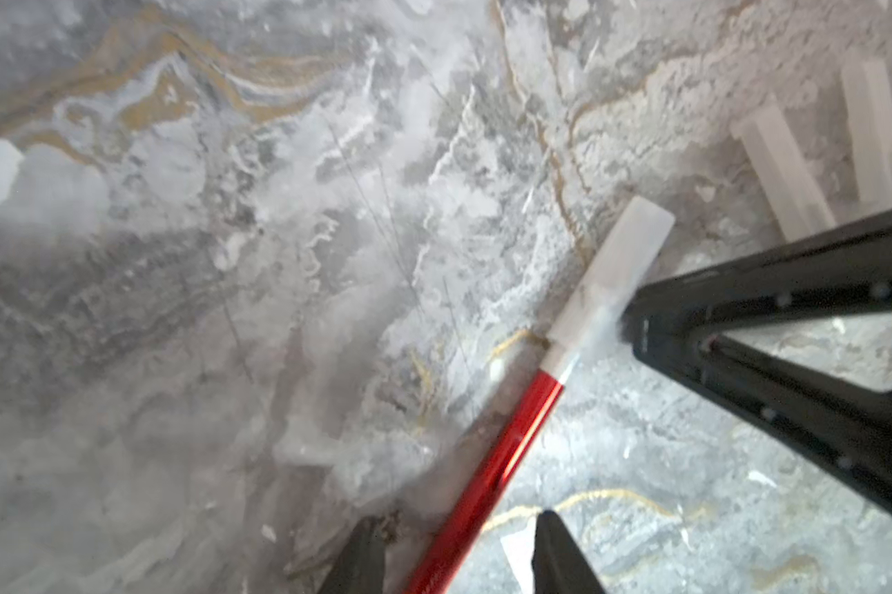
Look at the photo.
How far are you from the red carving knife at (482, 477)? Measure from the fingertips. 0.016 m.
